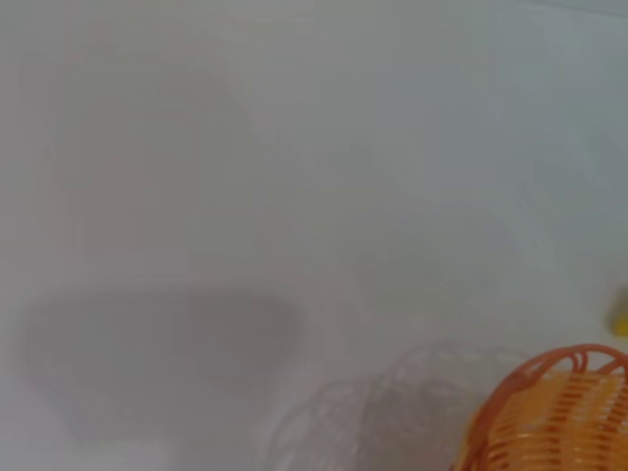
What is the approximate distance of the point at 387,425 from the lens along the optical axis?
262mm

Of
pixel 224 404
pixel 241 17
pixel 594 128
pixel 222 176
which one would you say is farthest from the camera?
pixel 594 128

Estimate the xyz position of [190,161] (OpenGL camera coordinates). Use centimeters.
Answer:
(-5.6, 3.7, -28.6)

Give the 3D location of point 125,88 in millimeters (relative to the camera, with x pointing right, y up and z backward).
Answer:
(-88, 72, -291)

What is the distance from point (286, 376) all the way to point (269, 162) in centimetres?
11.7

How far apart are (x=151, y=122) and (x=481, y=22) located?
0.367 metres

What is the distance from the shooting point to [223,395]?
231mm

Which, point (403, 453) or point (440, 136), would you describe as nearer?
point (403, 453)

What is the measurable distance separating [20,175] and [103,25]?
107 mm

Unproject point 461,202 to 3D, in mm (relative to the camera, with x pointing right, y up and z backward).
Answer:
(97, 22, -379)

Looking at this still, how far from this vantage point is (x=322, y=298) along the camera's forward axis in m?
0.282

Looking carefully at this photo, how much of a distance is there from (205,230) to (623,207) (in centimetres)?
37.0

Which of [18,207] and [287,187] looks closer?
[18,207]

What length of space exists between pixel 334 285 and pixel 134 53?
155 millimetres

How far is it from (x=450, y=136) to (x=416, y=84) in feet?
0.153

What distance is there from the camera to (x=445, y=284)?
0.331m

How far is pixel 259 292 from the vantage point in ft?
0.870

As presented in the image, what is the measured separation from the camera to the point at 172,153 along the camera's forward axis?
283 millimetres

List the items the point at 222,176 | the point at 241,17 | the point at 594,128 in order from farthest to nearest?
the point at 594,128
the point at 241,17
the point at 222,176

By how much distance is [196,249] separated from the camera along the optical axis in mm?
261

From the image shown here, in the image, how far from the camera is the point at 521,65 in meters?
0.533

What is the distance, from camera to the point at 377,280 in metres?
0.306

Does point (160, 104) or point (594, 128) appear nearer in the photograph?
point (160, 104)
